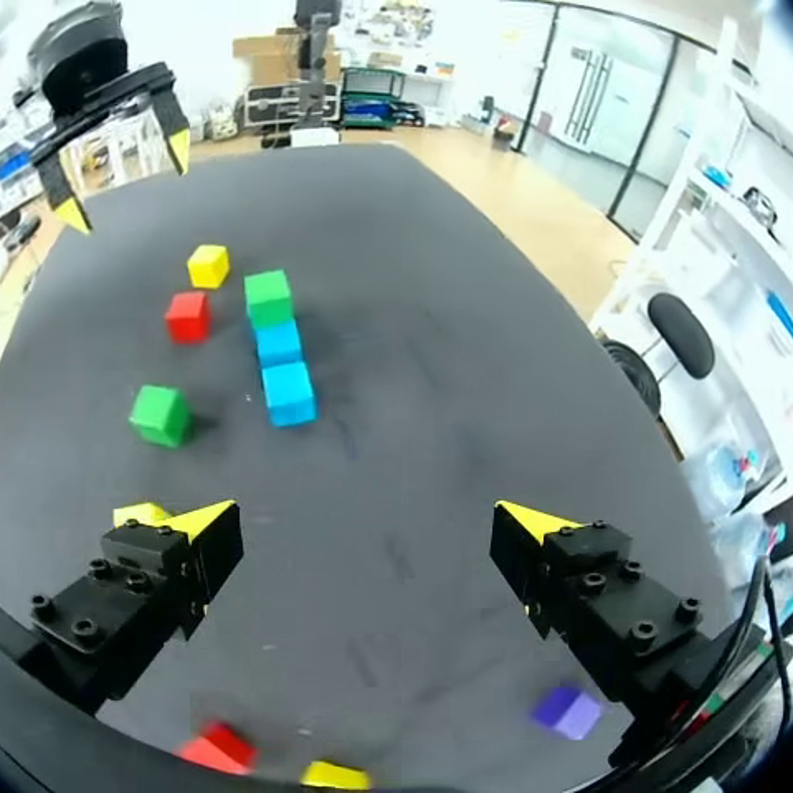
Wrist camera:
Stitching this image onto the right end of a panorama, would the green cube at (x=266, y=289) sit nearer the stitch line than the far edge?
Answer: Yes.
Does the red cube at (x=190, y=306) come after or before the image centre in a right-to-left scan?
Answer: After.
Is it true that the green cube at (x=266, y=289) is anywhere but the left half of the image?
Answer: No.
